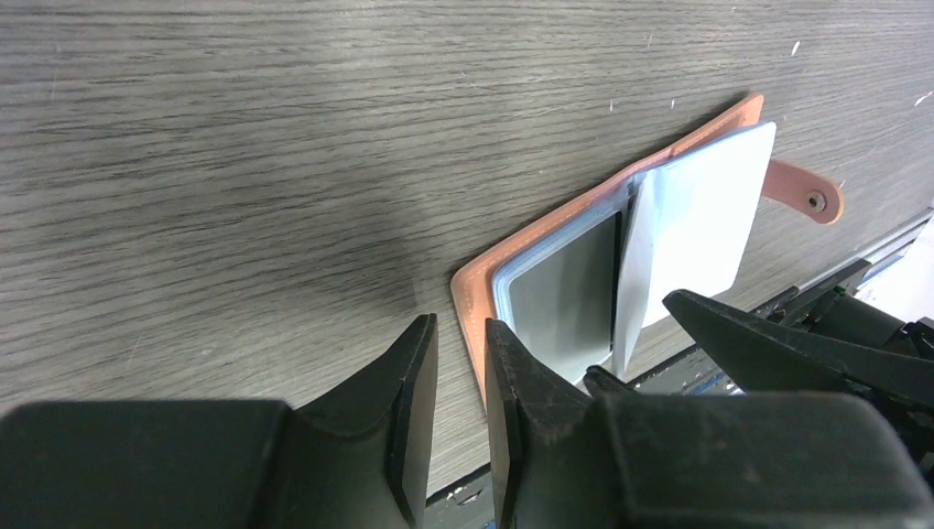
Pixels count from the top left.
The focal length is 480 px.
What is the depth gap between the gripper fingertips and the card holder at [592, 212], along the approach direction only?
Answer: about 1.7 inches
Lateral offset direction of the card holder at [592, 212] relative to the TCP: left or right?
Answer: right
